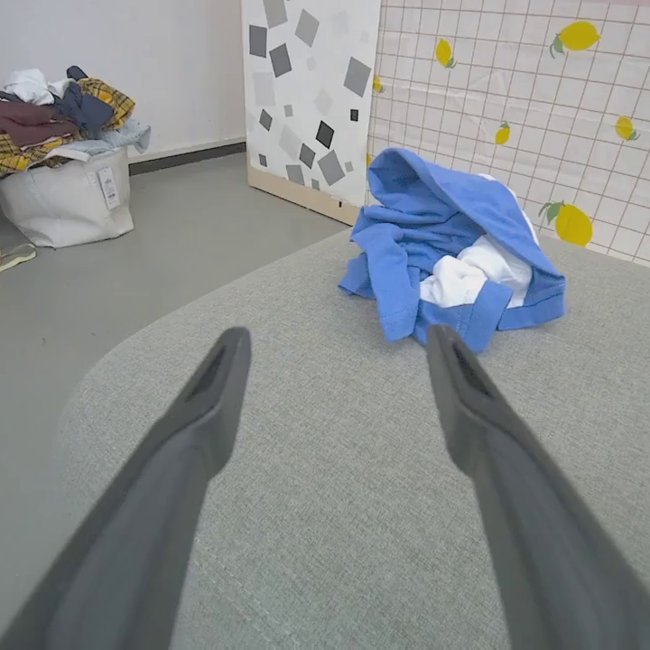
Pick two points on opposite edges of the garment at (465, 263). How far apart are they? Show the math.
Real span ~ 17.0 cm
Edges: (352, 232), (563, 290)
Span in the image = sqrt((563 - 352)**2 + (290 - 232)**2) = 219 px
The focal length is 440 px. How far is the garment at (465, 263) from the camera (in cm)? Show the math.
Depth = focal length * real span / span in the image = 440 * 17.0 / 219 = 34.2 cm
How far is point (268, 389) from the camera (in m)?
0.31
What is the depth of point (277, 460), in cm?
26.1
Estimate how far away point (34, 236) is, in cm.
126.0
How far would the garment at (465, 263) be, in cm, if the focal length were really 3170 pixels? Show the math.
Depth = focal length * real span / span in the image = 3170 * 17.0 / 219 = 246.1 cm
